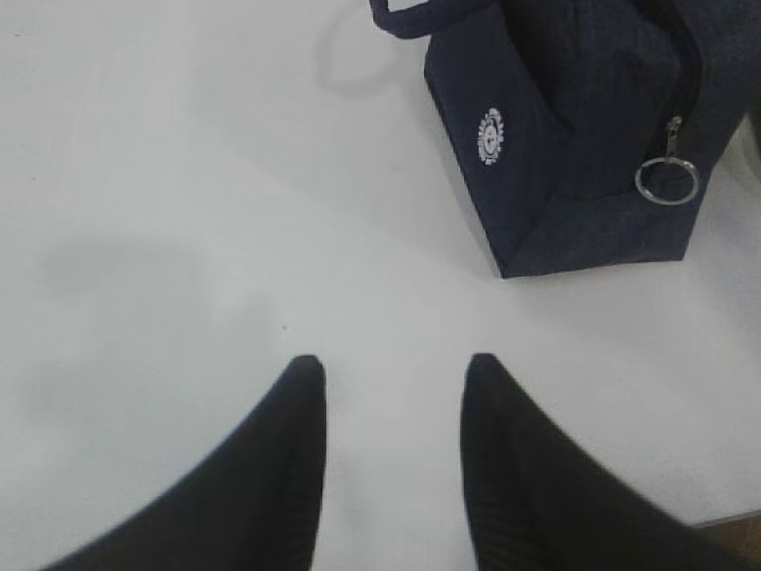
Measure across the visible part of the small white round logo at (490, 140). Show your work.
Real size ≈ 3.2 cm
Endpoints: (490, 108), (490, 163)
Size in pixels = 163 − 108 = 55 px
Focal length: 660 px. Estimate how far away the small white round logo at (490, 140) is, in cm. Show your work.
Distance from the camera = focal length × real size / size in pixels = 660 × 3.2 / 55 = 38.4 cm
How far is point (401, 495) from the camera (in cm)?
32.3
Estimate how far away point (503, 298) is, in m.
0.392
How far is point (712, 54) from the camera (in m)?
0.289
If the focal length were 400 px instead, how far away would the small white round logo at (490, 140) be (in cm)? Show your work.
Distance from the camera = focal length × real size / size in pixels = 400 × 3.2 / 55 = 23.3 cm
